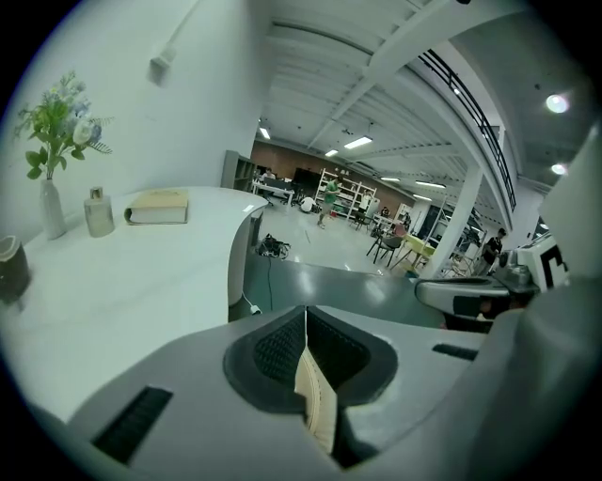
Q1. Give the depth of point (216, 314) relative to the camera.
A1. About 14.5 cm from the camera.

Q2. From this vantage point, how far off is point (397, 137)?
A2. Depth: 245.1 cm.

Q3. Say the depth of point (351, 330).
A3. Estimated at 6.5 cm.

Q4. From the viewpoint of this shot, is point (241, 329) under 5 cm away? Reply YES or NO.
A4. NO.

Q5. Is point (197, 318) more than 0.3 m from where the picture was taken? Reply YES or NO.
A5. NO.

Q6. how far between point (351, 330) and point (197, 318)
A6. About 16.9 cm.

